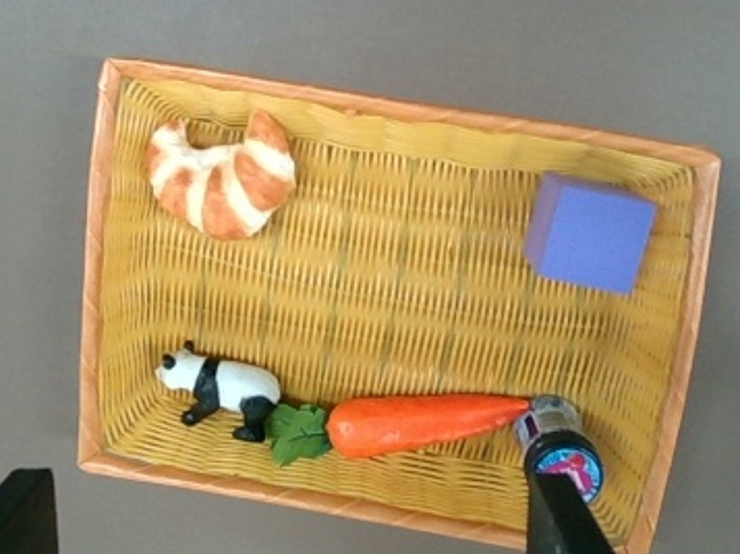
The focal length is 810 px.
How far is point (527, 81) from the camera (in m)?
0.56
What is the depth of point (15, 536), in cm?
13.2
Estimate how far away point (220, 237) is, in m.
0.54
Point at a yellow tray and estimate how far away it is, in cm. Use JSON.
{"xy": [94, 270], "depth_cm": 53.1}
